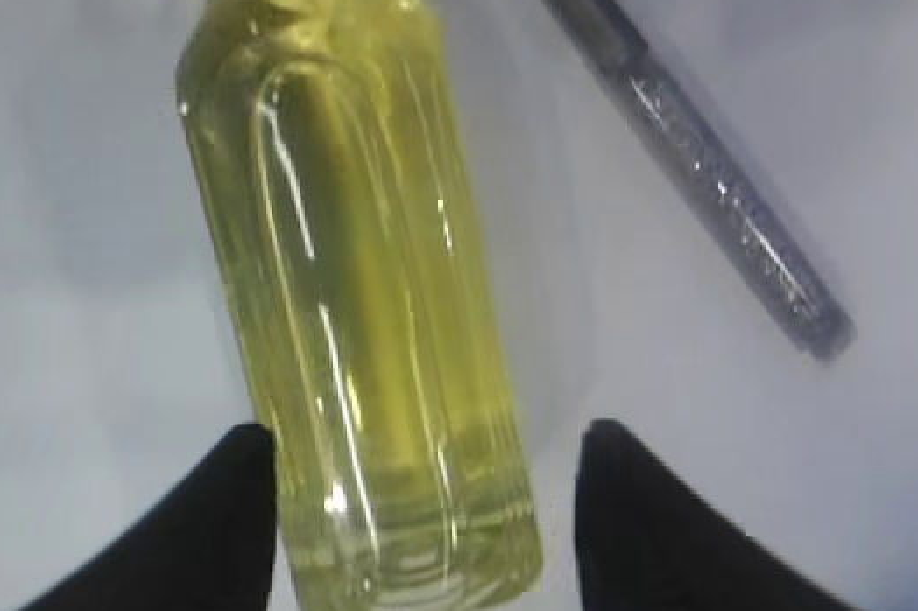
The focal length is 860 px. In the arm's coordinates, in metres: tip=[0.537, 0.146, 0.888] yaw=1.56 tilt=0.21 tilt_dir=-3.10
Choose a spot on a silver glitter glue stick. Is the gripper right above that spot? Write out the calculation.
Silver glitter glue stick: at (642, 86)
Going straight down, the gripper lands at: (426, 351)
Error right in the picture ≈ 0.055 m
Error up in the picture ≈ 0.058 m
Picture right, in the arm's axes = (cos(yaw), sin(yaw)) = (cos(1.56), sin(1.56)) = (0.011, 1.000)
Picture up, in the arm's axes = (-sin(yaw), cos(yaw)) = (-1.000, 0.011)
Move = error right × picture right + error up × picture up = 0.055 × (0.011, 1.000) + 0.058 × (-1.000, 0.011) = (-0.057, 0.056) m
New position = tip + move = (0.537, 0.146) + (-0.057, 0.056) = (0.480, 0.202) m
Length of the move = √((-0.057)² + 0.056²) = 0.080 m
Lined up (within 0.02 m)? 0.080 ≥ 0.02, so no
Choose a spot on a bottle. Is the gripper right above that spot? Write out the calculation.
Bottle: at (317, 112)
Going straight down, the gripper lands at: (426, 351)
Error right in the picture ≈ -0.023 m
Error up in the picture ≈ 0.051 m
Picture right, in the arm's axes = (cos(yaw), sin(yaw)) = (cos(1.56), sin(1.56)) = (0.011, 1.000)
Picture up, in the arm's axes = (-sin(yaw), cos(yaw)) = (-1.000, 0.011)
Move = error right × picture right + error up × picture up = -0.023 × (0.011, 1.000) + 0.051 × (-1.000, 0.011) = (-0.051, -0.022) m
New position = tip + move = (0.537, 0.146) + (-0.051, -0.022) = (0.486, 0.124) m
Length of the move = √((-0.051)² + (-0.022)²) = 0.056 m
Lined up (within 0.02 m)? 0.056 ≥ 0.02, so no
